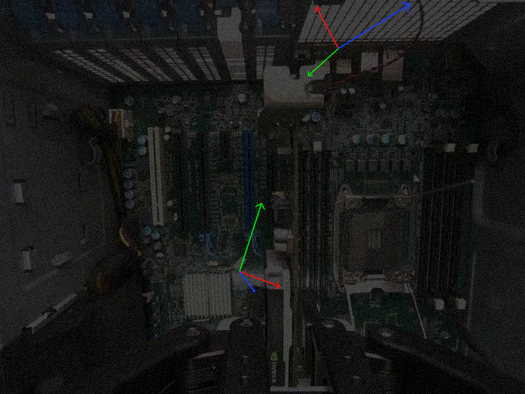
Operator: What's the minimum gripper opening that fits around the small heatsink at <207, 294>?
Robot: About 4.5cm across.
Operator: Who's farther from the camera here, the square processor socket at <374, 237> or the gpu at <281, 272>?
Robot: The square processor socket, it's more distant.
